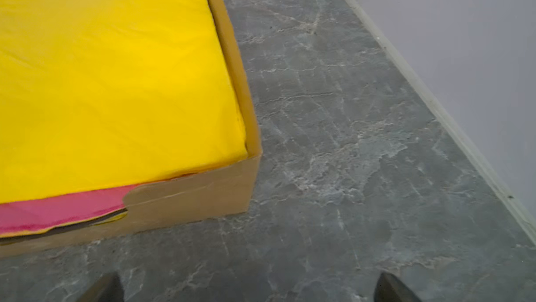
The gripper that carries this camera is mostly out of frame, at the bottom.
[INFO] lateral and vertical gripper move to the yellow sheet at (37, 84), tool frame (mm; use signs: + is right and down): [-120, -27]
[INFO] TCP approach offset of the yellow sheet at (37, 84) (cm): 10.4
